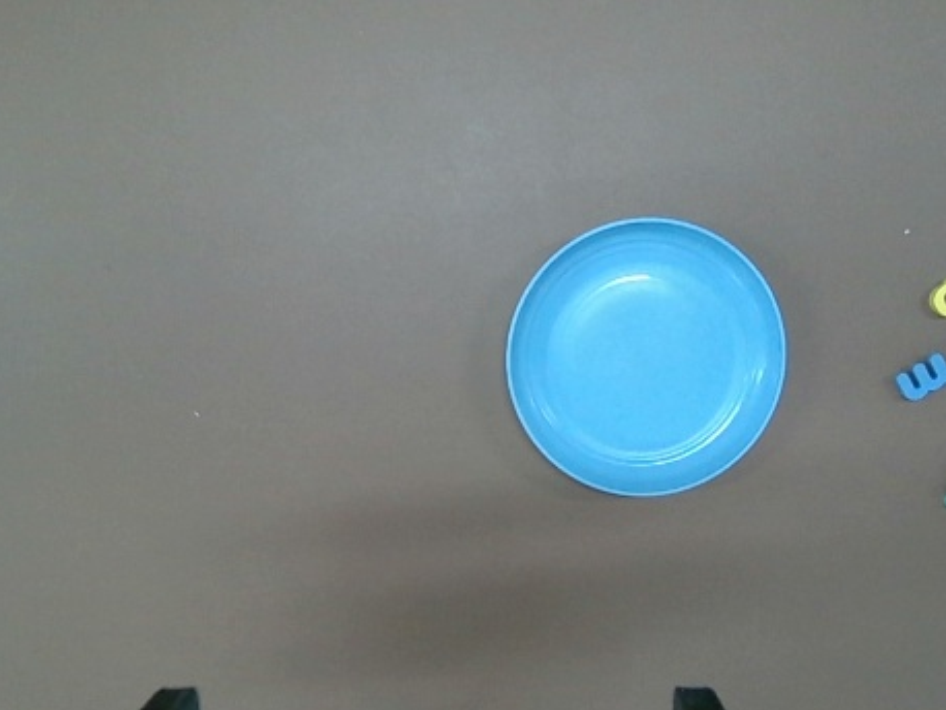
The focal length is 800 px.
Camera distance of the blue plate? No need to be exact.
About 0.58 m
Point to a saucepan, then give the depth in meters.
No saucepan in view
